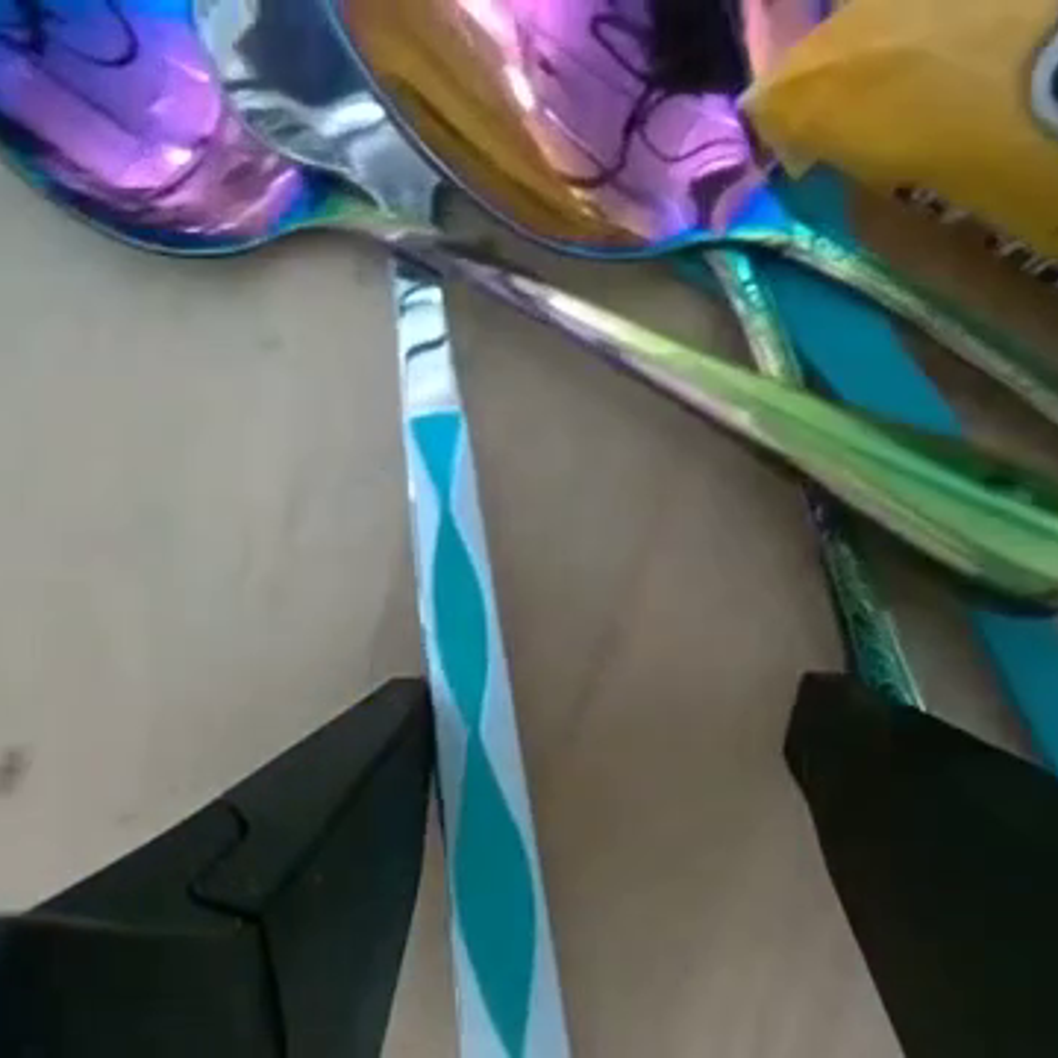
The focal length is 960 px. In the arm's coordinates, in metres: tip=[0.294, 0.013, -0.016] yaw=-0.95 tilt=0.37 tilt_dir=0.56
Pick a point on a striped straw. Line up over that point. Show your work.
Striped straw: pixel (454, 601)
Spot straight below the gripper: (610, 705)
Offset right in the picture ≈ -0.017 m
Offset up in the picture ≈ 0.014 m
Picture right, in the arm's axes = (cos(yaw), sin(yaw)) = (cos(-0.95), sin(-0.95)) = (0.582, -0.813)
Picture up, in the arm's axes = (-sin(yaw), cos(yaw)) = (0.813, 0.582)
Move = offset right × picture right + offset up × picture up = -0.017 × (0.582, -0.813) + 0.014 × (0.813, 0.582) = (0.001, 0.022) m
Goal = tip + move = (0.294, 0.013) + (0.001, 0.022) = (0.295, 0.035) m
Length of the move = √(0.001² + 0.022²) = 0.022 m
Lined up to begin with (within 0.02 m)? 0.022 ≥ 0.02, so no
